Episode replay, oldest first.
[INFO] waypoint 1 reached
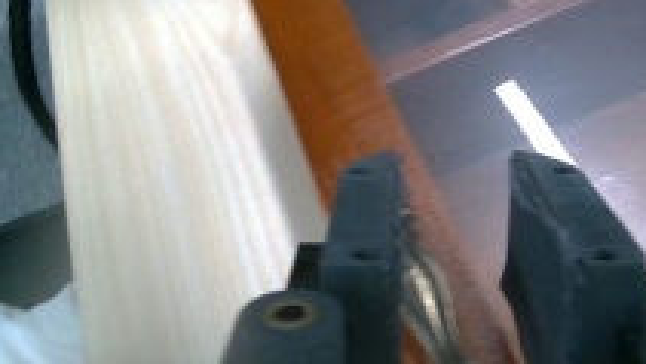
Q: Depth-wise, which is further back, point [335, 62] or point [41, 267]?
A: point [41, 267]
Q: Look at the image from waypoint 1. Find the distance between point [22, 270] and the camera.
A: 40.9 cm
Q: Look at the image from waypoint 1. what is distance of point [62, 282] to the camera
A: 39.3 cm
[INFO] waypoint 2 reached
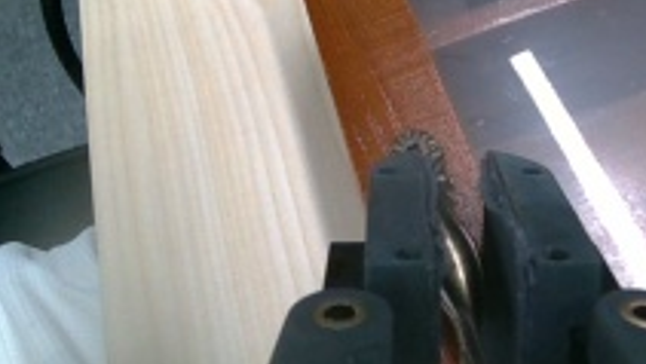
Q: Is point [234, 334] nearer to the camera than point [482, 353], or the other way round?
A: point [482, 353]
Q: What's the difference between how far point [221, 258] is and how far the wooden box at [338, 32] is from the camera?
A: 3.0 cm
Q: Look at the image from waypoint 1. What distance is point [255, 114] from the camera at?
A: 23.9 cm
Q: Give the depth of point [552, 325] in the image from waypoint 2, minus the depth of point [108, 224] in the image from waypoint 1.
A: -15.7 cm
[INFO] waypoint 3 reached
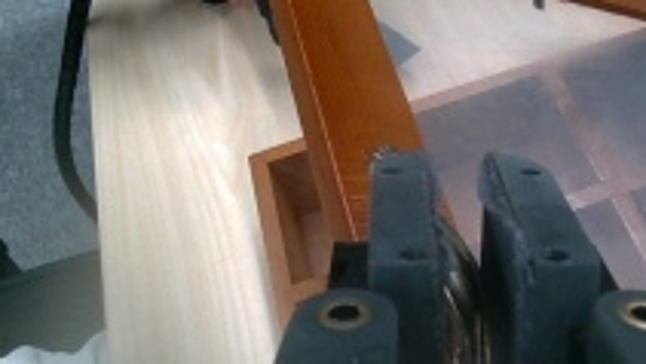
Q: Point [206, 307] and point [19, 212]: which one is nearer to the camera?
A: point [206, 307]
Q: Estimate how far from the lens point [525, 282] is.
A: 7.7 cm
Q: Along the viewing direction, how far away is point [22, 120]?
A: 133.7 cm
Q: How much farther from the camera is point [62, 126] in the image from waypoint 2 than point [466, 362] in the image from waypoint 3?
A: 106.8 cm
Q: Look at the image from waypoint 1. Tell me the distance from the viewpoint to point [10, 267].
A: 41.3 cm
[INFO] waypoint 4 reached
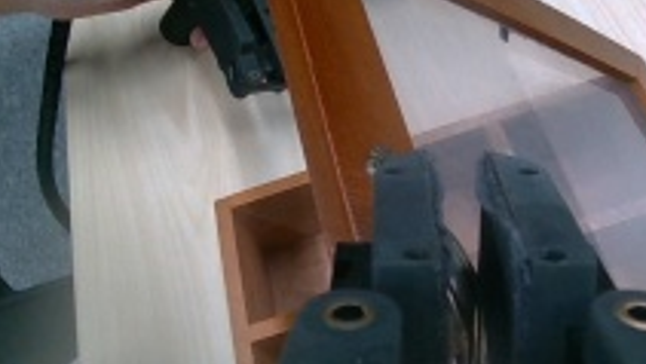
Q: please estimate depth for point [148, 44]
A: 44.4 cm
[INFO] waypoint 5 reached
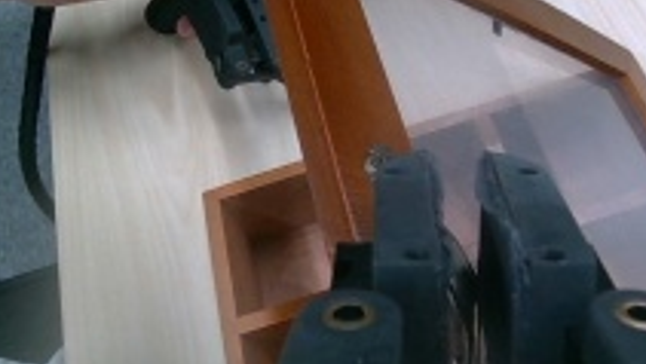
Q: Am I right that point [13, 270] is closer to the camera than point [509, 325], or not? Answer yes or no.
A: no
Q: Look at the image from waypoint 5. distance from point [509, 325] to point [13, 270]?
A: 121.2 cm
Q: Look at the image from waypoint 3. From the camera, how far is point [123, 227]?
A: 34.1 cm
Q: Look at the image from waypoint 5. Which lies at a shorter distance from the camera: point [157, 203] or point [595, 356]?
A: point [595, 356]
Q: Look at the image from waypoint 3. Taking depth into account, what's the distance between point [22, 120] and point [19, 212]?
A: 21.2 cm
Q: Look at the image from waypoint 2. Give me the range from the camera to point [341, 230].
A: 19.4 cm
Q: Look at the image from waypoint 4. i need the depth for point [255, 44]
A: 33.4 cm
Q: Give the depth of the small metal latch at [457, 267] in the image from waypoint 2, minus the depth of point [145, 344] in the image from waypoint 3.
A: -20.6 cm
